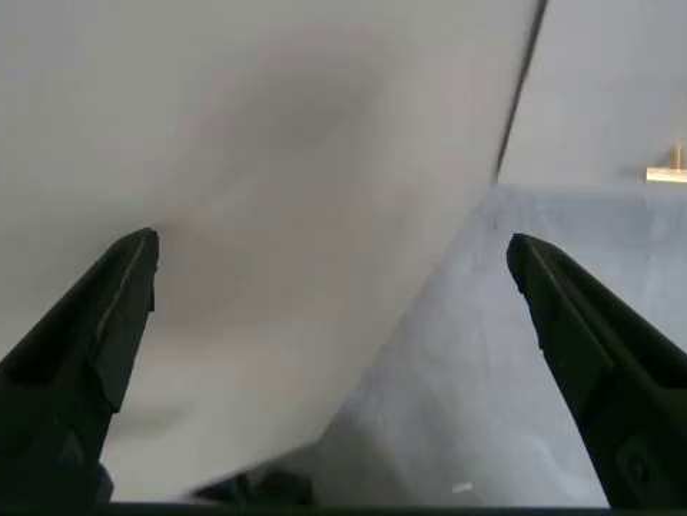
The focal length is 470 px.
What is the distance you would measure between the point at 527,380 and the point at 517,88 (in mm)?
398

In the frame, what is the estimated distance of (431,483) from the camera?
64.4 cm

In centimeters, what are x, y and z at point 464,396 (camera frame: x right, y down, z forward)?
(16.6, 19.2, 66.4)

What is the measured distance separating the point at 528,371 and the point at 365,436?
24.3 centimetres

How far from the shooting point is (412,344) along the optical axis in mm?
694

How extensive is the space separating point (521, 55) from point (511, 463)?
0.503 metres

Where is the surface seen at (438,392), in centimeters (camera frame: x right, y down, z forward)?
(13.2, 18.9, 67.1)

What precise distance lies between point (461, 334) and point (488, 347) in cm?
4.0

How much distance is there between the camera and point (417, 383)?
0.679 meters

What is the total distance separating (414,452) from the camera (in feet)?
2.157

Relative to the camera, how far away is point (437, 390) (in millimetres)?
672

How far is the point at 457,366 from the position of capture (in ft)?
2.218

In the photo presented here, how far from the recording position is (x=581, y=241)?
27.18 inches

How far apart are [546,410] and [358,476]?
270 mm

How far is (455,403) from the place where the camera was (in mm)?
664

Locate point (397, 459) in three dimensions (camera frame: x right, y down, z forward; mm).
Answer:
(73, 282, 659)

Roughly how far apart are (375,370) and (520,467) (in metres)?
0.224

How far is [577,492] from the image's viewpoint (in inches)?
24.17
